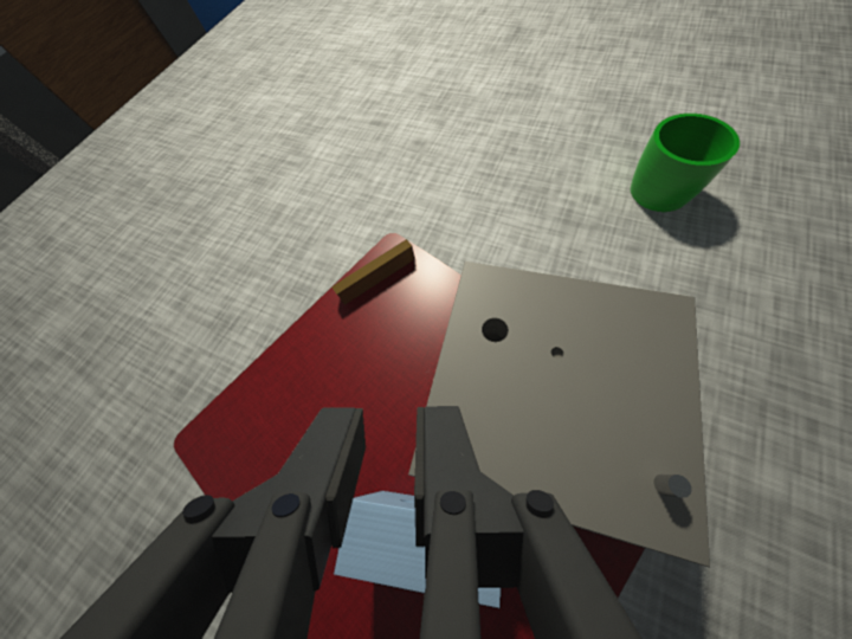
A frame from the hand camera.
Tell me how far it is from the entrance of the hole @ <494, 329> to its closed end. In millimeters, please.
27
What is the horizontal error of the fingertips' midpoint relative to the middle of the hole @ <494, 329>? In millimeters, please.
81
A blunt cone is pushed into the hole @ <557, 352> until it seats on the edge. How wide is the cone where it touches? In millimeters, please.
8
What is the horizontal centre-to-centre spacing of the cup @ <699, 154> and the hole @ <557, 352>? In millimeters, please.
237
